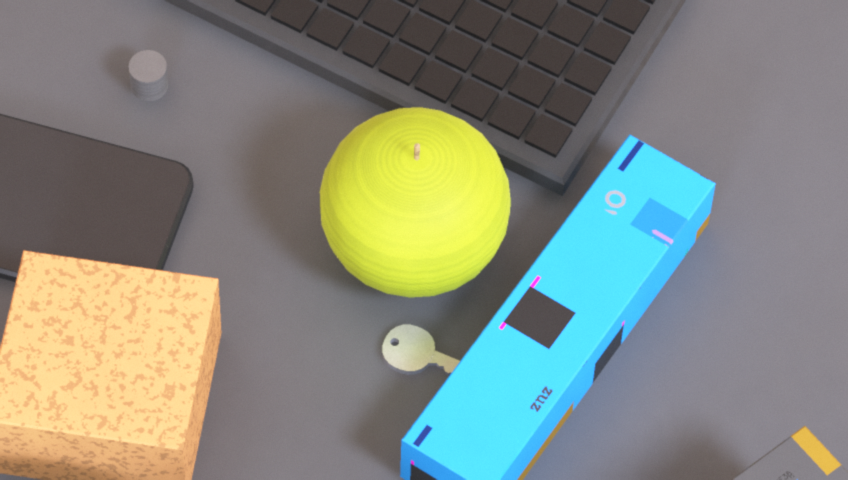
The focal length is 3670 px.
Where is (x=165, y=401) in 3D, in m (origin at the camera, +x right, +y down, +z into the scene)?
(-0.109, 0.068, 1.550)

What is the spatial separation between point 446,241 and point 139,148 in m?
0.17

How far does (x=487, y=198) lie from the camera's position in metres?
1.59

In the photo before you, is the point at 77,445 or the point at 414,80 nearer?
the point at 77,445

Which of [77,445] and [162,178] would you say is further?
[162,178]

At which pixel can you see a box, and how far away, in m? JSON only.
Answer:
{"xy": [561, 321], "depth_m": 1.588}

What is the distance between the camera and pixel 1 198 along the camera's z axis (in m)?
1.65

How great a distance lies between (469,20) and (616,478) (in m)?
0.23

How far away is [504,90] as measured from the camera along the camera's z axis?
5.487 ft

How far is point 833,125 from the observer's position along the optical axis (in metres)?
1.68

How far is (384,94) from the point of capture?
1.67 metres

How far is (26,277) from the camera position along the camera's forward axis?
1577 mm

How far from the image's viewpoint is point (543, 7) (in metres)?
1.69

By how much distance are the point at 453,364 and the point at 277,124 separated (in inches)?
5.82

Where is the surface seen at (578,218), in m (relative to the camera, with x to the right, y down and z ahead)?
(0.068, -0.009, 1.613)

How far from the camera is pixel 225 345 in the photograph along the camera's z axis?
1.62 metres

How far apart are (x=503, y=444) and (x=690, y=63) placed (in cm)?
23.7
